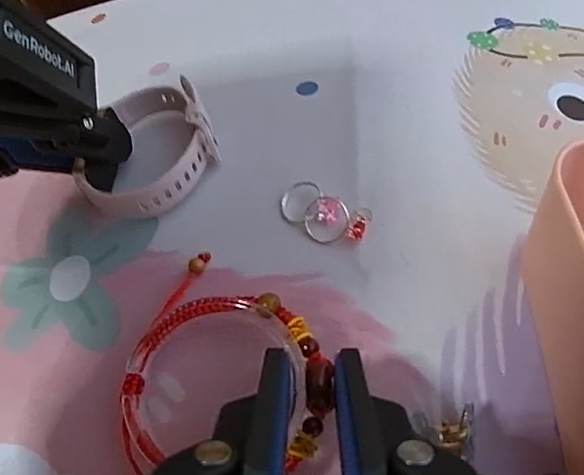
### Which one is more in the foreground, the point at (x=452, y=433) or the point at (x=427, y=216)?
point at (x=452, y=433)

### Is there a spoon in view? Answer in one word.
No

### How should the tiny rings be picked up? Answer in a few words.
Gently, with a precise fingertip pinch.

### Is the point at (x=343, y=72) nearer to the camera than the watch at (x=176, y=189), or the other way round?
watch at (x=176, y=189)

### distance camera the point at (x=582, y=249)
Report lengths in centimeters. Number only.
9.9

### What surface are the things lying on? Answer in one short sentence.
They are on a pale surface printed with flowers and a cartoon face.

